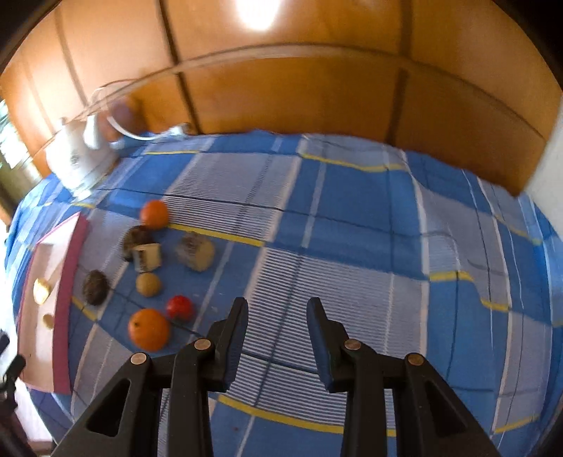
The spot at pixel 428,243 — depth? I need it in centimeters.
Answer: 19.7 centimeters.
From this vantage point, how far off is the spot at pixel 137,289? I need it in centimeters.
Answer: 20.9 centimeters.
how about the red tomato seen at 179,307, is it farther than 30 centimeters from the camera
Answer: No.
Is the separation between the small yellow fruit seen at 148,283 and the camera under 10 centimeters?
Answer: No.
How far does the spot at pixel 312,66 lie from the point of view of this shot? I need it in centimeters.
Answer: 24.5 centimeters.
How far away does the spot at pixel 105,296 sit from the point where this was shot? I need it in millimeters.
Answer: 202 millimeters.
